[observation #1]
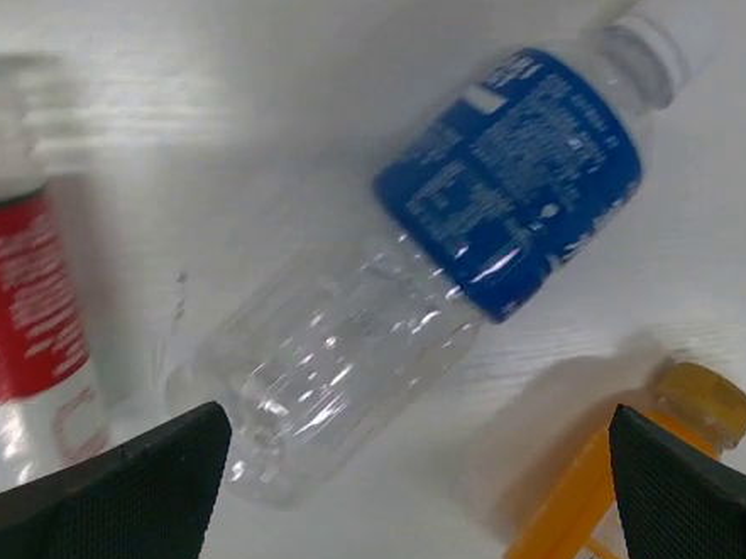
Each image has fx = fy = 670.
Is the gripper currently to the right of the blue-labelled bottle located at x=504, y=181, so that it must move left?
No

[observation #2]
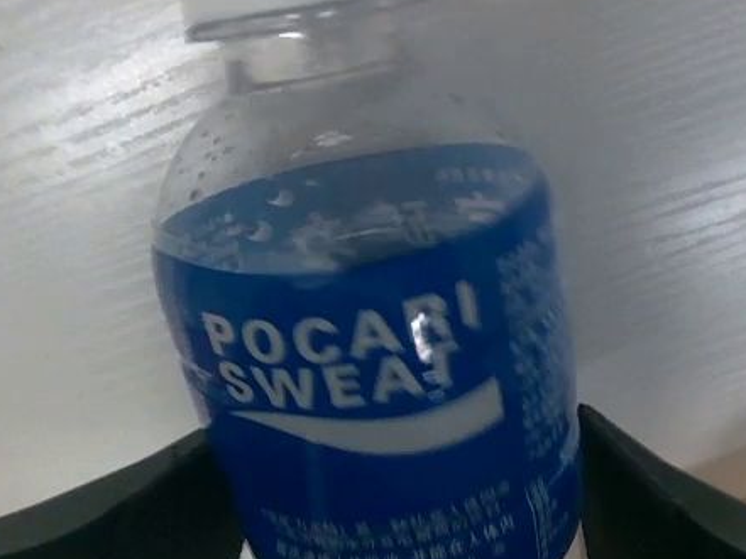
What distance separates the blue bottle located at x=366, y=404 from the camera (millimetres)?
Seen from the camera, the blue bottle located at x=366, y=404 lies at a depth of 89 mm.

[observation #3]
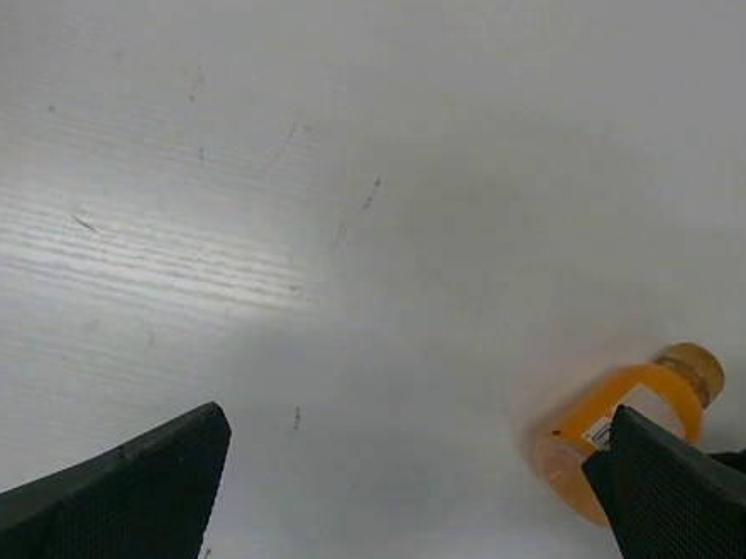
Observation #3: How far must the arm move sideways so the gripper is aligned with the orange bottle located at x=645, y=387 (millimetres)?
The side offset from the fingertips to the orange bottle located at x=645, y=387 works out to 115 mm right.

